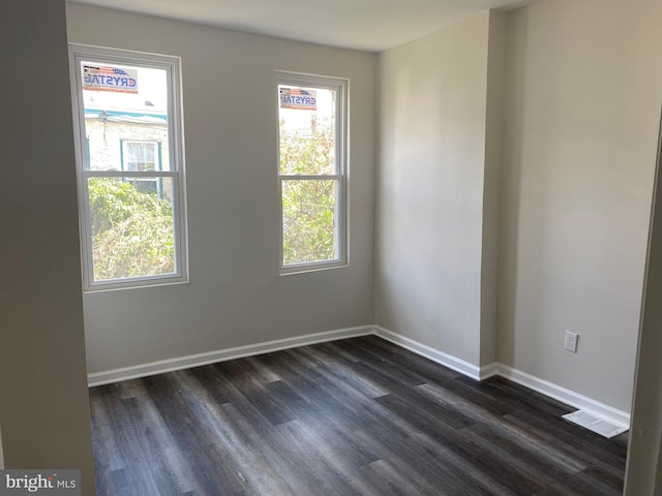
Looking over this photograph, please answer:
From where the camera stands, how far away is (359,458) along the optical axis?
2449mm

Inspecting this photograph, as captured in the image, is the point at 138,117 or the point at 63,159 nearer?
the point at 63,159

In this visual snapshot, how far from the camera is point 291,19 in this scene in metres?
3.26

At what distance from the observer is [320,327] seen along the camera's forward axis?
165 inches

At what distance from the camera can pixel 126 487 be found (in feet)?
7.27

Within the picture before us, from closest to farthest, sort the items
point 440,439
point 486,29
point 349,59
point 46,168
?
point 46,168
point 440,439
point 486,29
point 349,59

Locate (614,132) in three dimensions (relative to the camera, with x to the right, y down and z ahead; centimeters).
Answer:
(155, -63, 266)

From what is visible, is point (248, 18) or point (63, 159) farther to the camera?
point (248, 18)

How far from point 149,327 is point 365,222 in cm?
198

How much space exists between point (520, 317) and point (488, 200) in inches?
32.2

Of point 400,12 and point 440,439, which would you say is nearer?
point 440,439

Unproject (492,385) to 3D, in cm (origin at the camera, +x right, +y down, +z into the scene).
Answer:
(110, 94, 329)

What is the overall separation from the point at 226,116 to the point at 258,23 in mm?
675

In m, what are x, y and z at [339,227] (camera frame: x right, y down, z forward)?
(0.08, -0.18, 4.26)

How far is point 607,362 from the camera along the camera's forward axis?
9.19 ft

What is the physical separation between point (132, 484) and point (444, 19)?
3.28 meters

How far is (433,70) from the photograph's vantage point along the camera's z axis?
3.58m

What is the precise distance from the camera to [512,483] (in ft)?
7.34

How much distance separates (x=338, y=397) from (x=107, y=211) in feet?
6.54

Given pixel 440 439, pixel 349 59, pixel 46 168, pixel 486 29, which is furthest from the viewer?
pixel 349 59

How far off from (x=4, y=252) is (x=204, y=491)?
137cm

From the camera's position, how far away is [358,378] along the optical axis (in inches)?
136

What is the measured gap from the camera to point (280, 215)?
12.9ft
